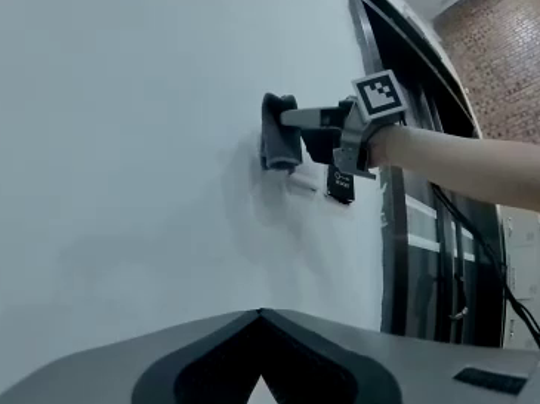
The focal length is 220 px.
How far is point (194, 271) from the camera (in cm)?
29.4
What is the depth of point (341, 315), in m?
0.384
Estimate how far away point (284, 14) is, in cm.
57.0
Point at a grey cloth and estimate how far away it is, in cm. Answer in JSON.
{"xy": [280, 144], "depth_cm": 34.1}
